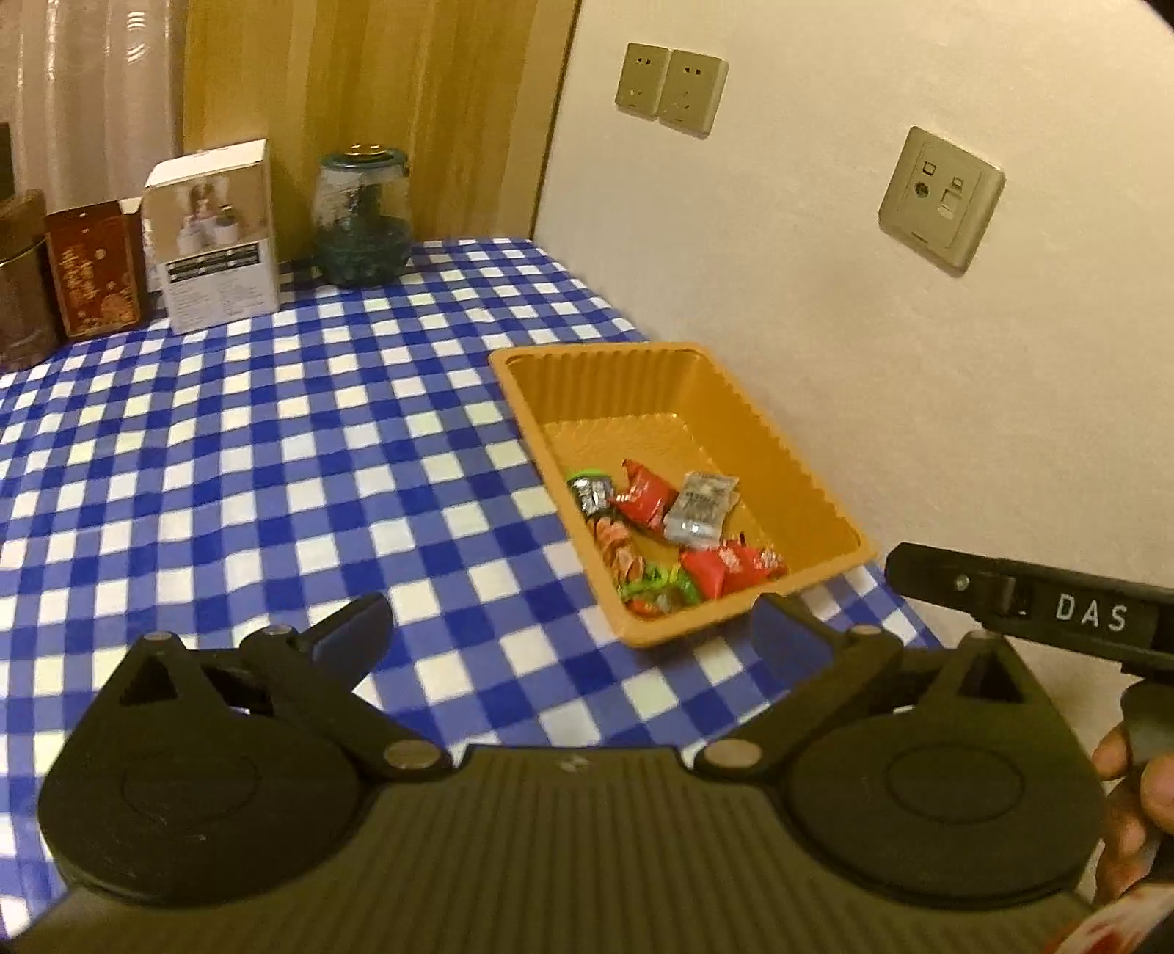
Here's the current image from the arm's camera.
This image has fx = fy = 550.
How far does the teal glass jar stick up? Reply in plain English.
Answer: It stands 162 millimeters high.
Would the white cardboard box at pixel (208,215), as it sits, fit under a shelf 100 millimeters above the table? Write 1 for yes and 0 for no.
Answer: 0
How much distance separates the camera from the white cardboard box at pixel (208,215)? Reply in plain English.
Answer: Depth: 427 millimeters.
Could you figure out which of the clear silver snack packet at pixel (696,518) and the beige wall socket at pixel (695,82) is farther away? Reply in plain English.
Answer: That would be the beige wall socket.
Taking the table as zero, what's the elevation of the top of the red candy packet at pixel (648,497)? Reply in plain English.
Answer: Its top is 33 millimeters up.
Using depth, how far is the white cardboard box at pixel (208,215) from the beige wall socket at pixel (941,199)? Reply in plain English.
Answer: My estimate is 655 millimeters.
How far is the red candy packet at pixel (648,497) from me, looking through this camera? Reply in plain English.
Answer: The red candy packet at pixel (648,497) sits about 392 millimeters away.
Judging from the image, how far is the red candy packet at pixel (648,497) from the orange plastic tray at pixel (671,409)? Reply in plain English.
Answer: About 158 millimeters, straight-line.
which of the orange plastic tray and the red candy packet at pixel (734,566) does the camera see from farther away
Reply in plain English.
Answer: The orange plastic tray is more distant.
